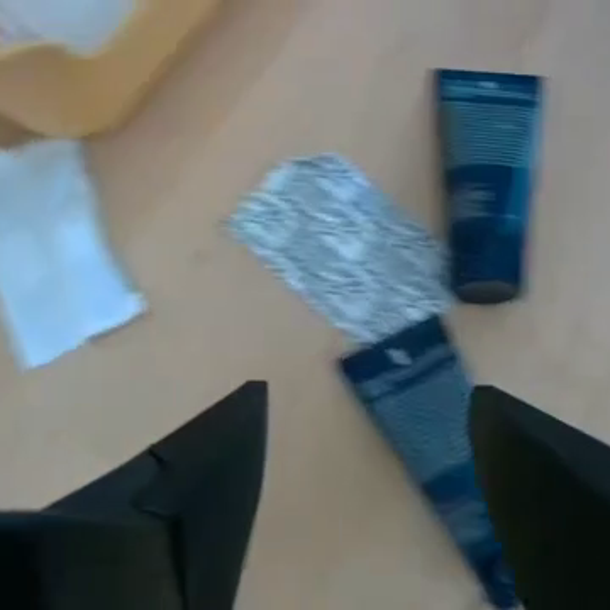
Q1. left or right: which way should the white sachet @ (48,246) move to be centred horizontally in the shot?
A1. right

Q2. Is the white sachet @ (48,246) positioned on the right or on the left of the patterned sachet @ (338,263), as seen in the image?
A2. left

